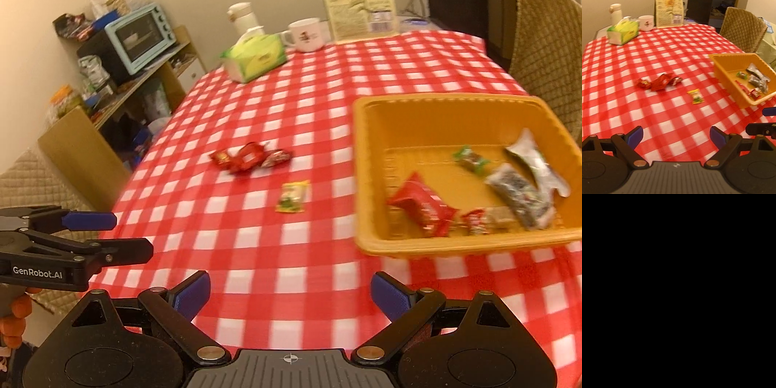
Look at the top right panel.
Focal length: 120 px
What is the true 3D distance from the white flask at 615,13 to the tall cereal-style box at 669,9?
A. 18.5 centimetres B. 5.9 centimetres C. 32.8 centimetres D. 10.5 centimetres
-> C. 32.8 centimetres
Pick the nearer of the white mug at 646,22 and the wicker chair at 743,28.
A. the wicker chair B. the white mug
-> B. the white mug
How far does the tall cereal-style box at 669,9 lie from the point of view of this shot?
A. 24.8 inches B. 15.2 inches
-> A. 24.8 inches
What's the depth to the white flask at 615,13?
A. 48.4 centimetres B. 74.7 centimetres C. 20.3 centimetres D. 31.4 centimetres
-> A. 48.4 centimetres
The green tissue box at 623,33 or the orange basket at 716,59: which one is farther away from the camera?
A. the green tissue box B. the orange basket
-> A. the green tissue box
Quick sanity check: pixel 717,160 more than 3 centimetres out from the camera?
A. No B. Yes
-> B. Yes
